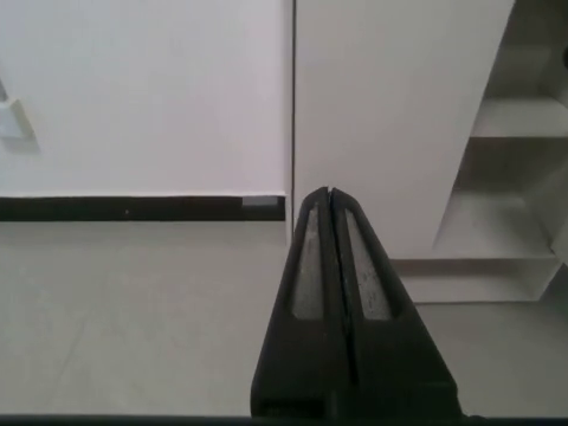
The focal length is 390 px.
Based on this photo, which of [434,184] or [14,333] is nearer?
[434,184]

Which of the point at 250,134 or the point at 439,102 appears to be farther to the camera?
the point at 250,134

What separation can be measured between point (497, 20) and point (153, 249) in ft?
2.603

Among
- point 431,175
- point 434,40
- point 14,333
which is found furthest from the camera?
point 14,333

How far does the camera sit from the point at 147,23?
0.726 meters

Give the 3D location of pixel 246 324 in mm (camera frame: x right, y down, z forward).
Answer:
(-75, 224, 769)

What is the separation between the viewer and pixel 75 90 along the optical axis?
0.798 meters

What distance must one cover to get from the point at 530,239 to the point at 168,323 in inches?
29.61

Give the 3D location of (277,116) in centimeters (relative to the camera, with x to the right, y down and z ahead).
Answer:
(-1.4, -20.7, 82.8)

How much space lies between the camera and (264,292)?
825 mm

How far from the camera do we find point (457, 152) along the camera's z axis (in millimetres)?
575

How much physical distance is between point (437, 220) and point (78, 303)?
2.389ft

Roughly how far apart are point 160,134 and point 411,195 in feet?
1.807

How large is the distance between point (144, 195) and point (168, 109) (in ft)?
0.773

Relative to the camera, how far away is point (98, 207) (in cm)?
94.7

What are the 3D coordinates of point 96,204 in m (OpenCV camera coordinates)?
(-0.454, -0.022, 0.941)

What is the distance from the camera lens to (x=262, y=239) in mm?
926

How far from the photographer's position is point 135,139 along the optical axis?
860mm

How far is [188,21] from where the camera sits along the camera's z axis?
2.378ft

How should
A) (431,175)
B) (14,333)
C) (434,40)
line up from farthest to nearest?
(14,333)
(431,175)
(434,40)

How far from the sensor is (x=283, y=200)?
947 mm

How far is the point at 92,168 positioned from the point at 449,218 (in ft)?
2.648
